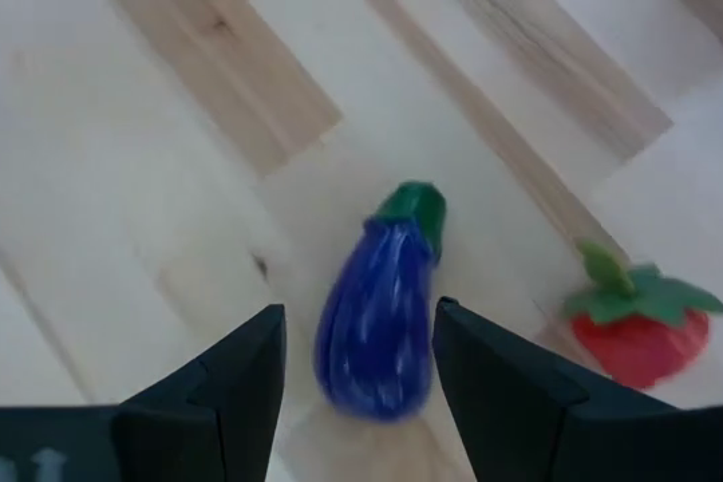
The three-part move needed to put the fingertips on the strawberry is 78 millimeters right, 9 millimeters down and 7 millimeters forward.
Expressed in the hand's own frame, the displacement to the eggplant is 7 millimeters right, 3 millimeters down and 6 millimeters forward.
